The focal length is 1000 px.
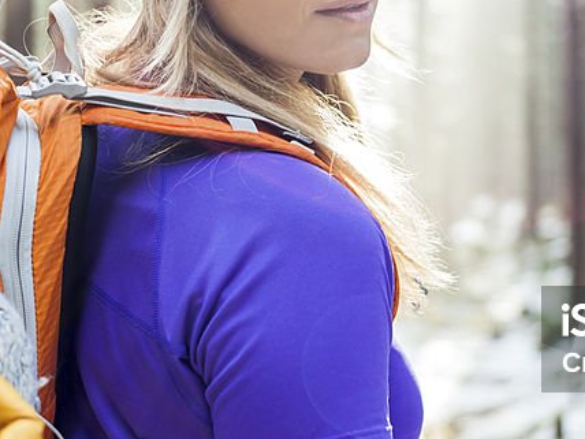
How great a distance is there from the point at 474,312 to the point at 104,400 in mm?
16765

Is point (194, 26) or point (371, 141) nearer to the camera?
point (194, 26)

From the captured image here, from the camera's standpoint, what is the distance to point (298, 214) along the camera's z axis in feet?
5.04

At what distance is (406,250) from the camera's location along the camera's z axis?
6.50 ft

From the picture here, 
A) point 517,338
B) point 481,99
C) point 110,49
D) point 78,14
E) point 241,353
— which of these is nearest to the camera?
point 241,353

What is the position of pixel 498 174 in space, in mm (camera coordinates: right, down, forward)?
(9706, -2122, 46566)

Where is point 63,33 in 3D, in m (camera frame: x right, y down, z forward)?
(-0.41, -0.33, 1.84)

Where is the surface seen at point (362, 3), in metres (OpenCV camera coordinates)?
(0.14, -0.43, 1.99)

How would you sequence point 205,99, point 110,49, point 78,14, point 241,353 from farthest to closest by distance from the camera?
point 78,14, point 110,49, point 205,99, point 241,353

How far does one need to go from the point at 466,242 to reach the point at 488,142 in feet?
81.1

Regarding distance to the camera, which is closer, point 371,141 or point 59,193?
point 59,193

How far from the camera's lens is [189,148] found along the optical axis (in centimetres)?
171

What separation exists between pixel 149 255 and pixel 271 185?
22cm

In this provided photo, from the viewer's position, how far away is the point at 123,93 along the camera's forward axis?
1707 millimetres

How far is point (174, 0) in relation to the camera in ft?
6.52

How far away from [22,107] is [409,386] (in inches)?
32.7

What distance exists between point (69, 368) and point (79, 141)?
0.40 metres

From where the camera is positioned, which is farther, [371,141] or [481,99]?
[481,99]

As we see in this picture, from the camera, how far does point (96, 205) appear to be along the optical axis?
170cm

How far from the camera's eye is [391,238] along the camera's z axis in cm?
194

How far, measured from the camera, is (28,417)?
1288mm

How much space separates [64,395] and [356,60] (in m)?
0.85

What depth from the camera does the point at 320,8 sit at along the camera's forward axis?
1956mm
